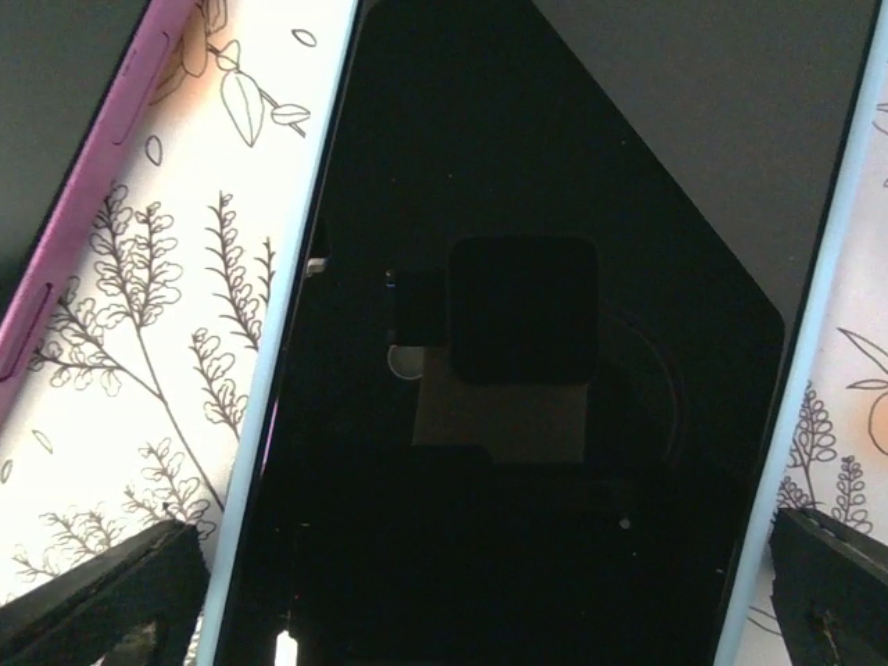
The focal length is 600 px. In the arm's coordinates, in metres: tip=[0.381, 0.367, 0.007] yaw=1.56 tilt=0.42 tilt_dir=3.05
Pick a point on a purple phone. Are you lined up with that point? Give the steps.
Purple phone: at (21, 75)
Spot straight below the gripper: (491, 550)
Offset right in the picture ≈ -0.070 m
Offset up in the picture ≈ 0.074 m
Picture right, in the arm's axes = (cos(yaw), sin(yaw)) = (cos(1.56), sin(1.56)) = (0.011, 1.000)
Picture up, in the arm's axes = (-sin(yaw), cos(yaw)) = (-1.000, 0.011)
Move = offset right × picture right + offset up × picture up = -0.070 × (0.011, 1.000) + 0.074 × (-1.000, 0.011) = (-0.075, -0.069) m
Goal = tip + move = (0.381, 0.367) + (-0.075, -0.069) = (0.306, 0.298) m
Distance to move = √((-0.075)² + (-0.069)²) = 0.102 m
Lined up (within 0.02 m)? 0.102 ≥ 0.02, so no
